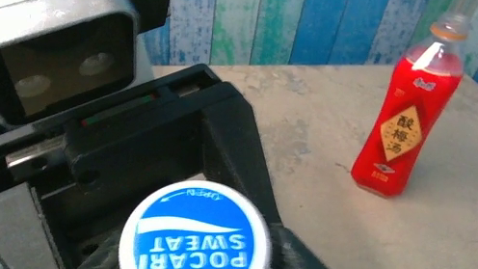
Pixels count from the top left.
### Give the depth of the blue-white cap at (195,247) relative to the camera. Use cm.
approx. 7.6 centimeters

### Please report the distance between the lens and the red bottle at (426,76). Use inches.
approx. 13.9 inches

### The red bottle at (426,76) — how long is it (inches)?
approx. 8.4 inches

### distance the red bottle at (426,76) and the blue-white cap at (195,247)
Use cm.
approx. 35.7 centimeters

